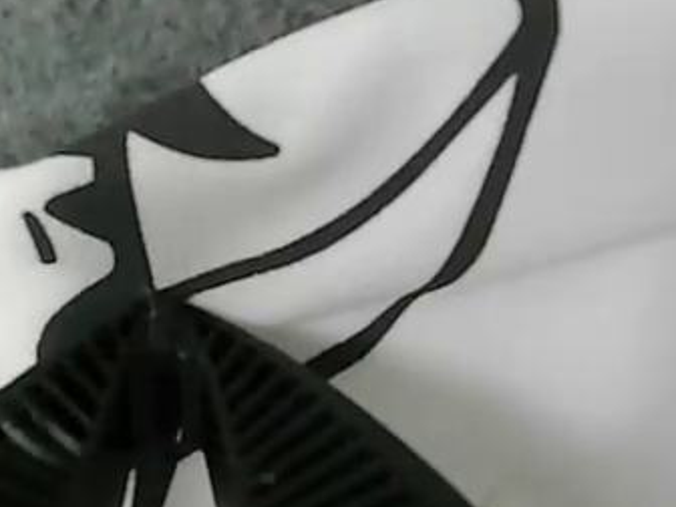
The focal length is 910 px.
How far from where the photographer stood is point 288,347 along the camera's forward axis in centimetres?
11.9

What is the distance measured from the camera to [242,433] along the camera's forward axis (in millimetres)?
101

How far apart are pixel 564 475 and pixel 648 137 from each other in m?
0.044

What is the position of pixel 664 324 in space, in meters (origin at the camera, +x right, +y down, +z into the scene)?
(0.041, 0.009, 0.124)

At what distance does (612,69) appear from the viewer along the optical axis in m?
0.117

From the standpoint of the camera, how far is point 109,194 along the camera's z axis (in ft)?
0.362

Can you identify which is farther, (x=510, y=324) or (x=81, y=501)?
(x=510, y=324)

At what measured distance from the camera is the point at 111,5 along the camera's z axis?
10.5cm

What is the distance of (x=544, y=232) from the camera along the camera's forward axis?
0.394ft

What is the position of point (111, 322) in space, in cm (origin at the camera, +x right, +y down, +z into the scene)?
(-2.8, 0.9, 11.2)

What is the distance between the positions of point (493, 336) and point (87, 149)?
0.057m

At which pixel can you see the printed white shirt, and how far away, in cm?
[644, 202], 12.1 cm

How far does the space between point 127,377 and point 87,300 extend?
0.037ft

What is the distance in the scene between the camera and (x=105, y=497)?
102mm

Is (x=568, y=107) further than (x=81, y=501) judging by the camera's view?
Yes

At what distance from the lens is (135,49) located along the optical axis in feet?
0.351
